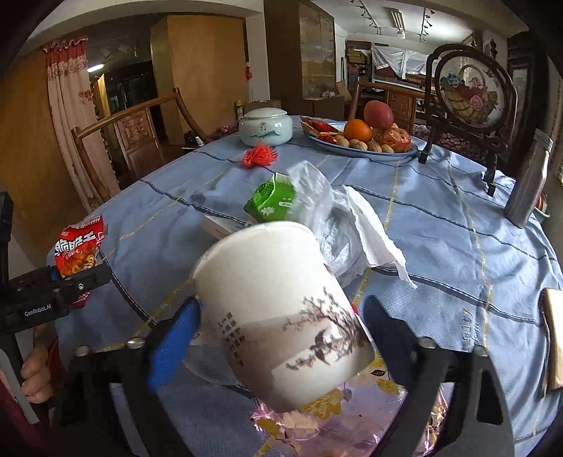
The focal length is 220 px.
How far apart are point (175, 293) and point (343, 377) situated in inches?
7.13

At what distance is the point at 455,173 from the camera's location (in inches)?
15.73

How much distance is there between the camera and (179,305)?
0.609 ft

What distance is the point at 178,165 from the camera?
441mm

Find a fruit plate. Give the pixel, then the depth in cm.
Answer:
(362, 141), 45.5 cm

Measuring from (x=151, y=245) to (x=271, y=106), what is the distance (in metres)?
2.25

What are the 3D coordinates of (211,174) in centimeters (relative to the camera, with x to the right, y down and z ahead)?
(-14.0, -12.6, 39.3)

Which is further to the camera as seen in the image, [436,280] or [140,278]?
[140,278]

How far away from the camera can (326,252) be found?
152 mm

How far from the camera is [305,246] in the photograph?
0.372ft

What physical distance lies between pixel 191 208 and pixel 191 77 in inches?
79.82

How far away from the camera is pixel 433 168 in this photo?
0.41 metres

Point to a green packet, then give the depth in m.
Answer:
[273,200], 0.198 m

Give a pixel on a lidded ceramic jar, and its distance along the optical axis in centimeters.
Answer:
[266,127], 44.7 centimeters

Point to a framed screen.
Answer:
(468,95)

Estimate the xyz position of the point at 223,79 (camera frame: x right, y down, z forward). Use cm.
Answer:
(-64.4, -171.2, 179.4)

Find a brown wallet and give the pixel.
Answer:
(554, 334)

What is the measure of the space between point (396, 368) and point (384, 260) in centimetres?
10.0

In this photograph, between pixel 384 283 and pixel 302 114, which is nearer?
pixel 384 283

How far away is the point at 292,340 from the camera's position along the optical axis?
7.9 cm

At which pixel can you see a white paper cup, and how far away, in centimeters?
[278, 309], 8.7 centimeters

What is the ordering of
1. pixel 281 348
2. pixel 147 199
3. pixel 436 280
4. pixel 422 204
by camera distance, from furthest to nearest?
pixel 147 199, pixel 422 204, pixel 436 280, pixel 281 348

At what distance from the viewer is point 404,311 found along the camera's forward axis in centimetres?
16.8
